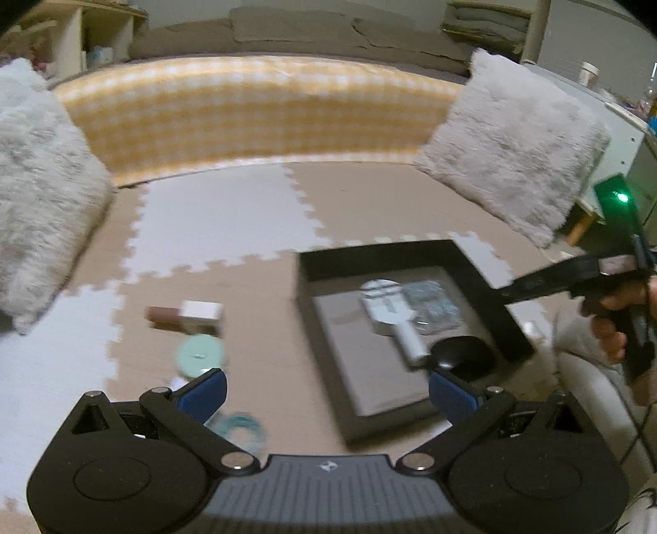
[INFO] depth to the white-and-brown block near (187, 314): 282 mm
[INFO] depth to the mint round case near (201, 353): 275 mm
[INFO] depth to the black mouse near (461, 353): 287 mm
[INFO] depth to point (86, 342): 269 mm
